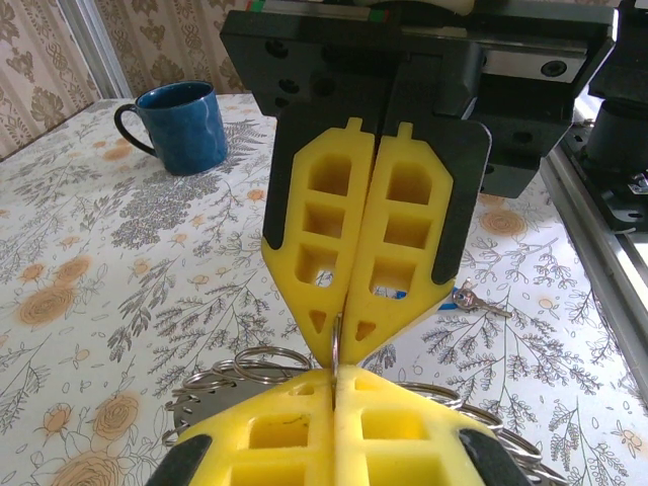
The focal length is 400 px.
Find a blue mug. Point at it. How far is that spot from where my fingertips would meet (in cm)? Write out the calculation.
Where the fingertips would meet: pixel (335, 388), depth ~ 9.4 cm
Blue mug: pixel (178, 113), depth ~ 41.8 cm
Forward = object depth - fingertip depth = 41.8 - 9.4 = 32.4 cm
Right of the fingertips ~ -16.0 cm
Down from the fingertips ~ -17.2 cm
Straight-line distance = sqrt(forward**2 + right**2 + down**2) = sqrt(32.4**2 + (-16.0)**2 + (-17.2)**2) = 40.0 cm
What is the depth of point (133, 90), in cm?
77.6
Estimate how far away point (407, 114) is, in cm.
9.6
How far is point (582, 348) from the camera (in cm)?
25.2
